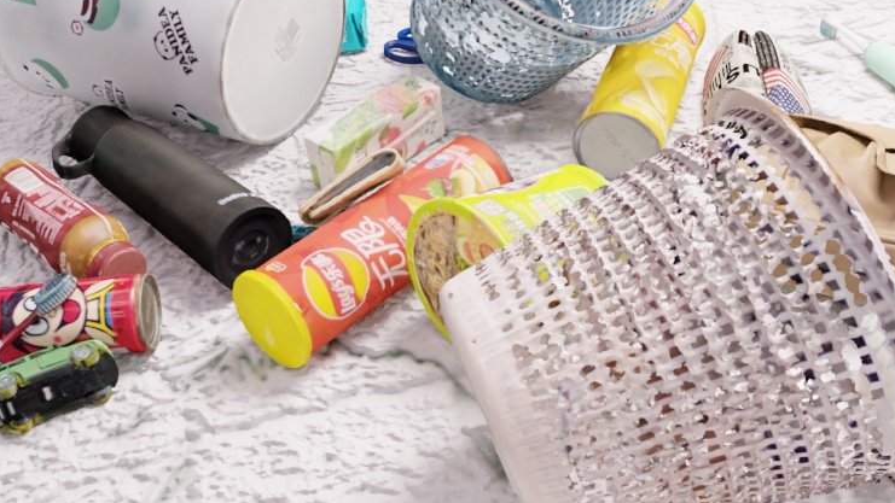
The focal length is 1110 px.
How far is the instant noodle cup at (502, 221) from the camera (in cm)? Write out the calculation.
Opposite edges: (433, 324), (591, 169)
Physical span across the line of sight ≈ 14.8 cm
Span in the image = √((591 - 433)² + (324 - 169)²) = 221 px
Distance from the camera = focal length · physical span / span in the image = 1110 · 14.8 / 221 = 74.3 cm
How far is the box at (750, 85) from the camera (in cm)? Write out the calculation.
Opposite edges: (701, 106), (810, 106)
Physical span across the line of sight ≈ 8.9 cm
Span in the image = 810 - 701 = 109 px
Distance from the camera = focal length · physical span / span in the image = 1110 · 8.9 / 109 = 90.6 cm
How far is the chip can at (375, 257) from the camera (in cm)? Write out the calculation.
Opposite edges: (251, 336), (492, 148)
Physical span across the line of sight ≈ 21.6 cm
Span in the image = √((492 - 251)² + (336 - 148)²) = 306 px
Distance from the camera = focal length · physical span / span in the image = 1110 · 21.6 / 306 = 78.4 cm
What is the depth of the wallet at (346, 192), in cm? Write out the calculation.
Opposite edges: (301, 218), (401, 154)
Physical span across the line of sight ≈ 8.9 cm
Span in the image = √((401 - 301)² + (218 - 154)²) = 119 px
Distance from the camera = focal length · physical span / span in the image = 1110 · 8.9 / 119 = 83.0 cm
